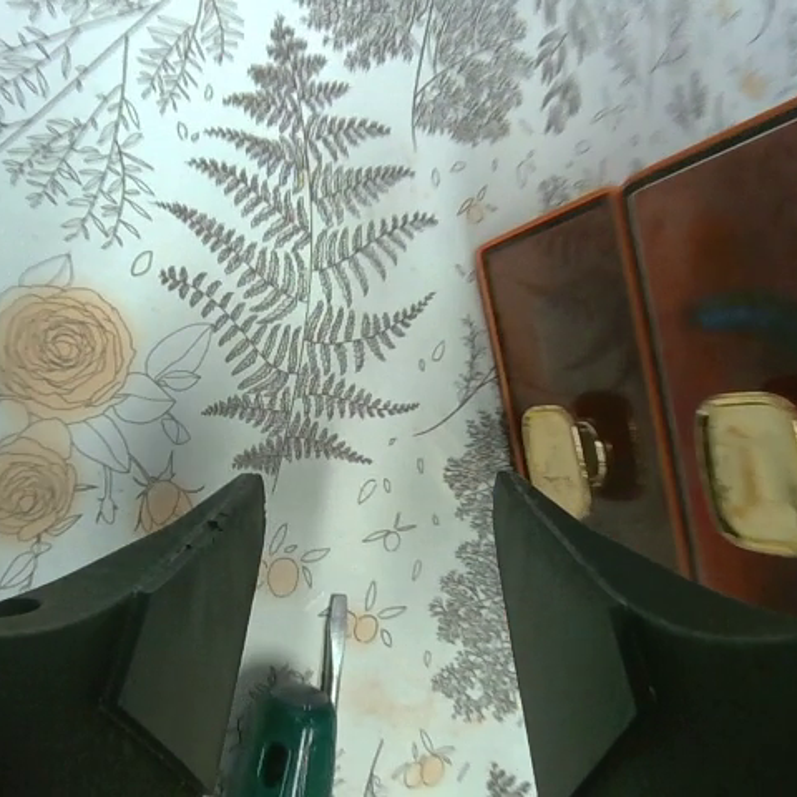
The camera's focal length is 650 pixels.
Tell me whether the green screwdriver at (289, 754) is left or right of the end effector. Tell me briefly.
=> Left!
